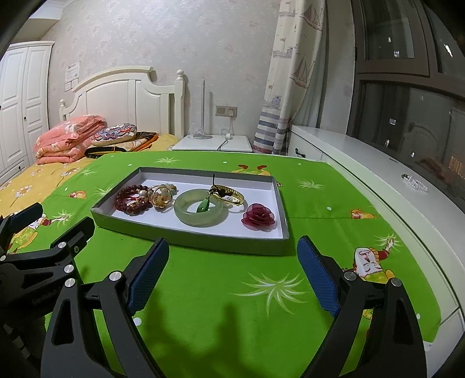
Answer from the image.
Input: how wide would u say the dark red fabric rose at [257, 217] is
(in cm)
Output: ~4.5cm.
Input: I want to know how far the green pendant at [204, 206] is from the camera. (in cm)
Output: ~27.7cm.
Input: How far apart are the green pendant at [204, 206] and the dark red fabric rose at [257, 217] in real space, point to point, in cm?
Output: ~8.5cm.
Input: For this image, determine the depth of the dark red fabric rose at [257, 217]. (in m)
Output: ~0.253m.
